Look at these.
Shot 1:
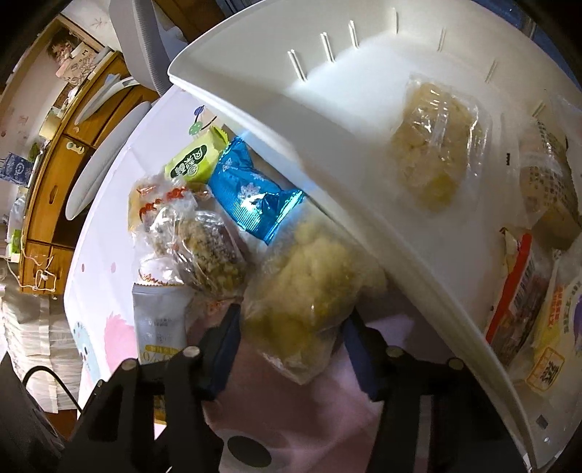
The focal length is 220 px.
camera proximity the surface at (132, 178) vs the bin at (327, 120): The bin at (327, 120).
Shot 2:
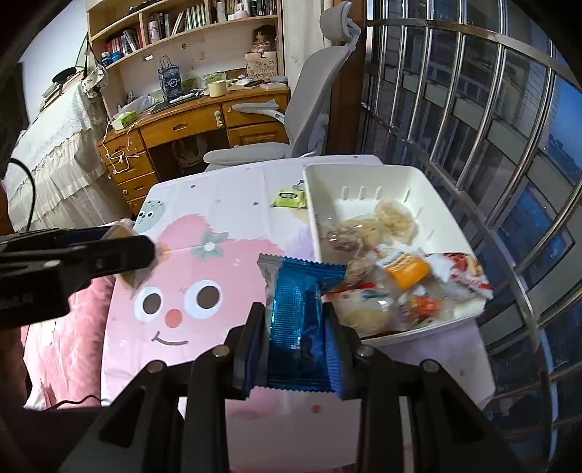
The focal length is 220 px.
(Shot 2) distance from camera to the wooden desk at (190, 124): 95.3 cm.
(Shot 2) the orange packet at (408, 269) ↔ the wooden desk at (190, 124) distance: 120.2 cm.
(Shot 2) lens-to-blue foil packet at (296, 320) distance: 9.6 cm.
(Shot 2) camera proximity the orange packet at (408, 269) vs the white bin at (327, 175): The orange packet.
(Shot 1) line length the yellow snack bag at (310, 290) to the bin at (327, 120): 12.2 cm.
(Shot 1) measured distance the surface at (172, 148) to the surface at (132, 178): 7.0 cm.
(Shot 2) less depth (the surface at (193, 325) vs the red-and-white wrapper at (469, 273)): The red-and-white wrapper at (469, 273).
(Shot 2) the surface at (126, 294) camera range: 34.1 cm.
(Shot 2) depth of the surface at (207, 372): 6.2 cm.
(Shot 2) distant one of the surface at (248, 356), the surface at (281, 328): The surface at (281, 328).
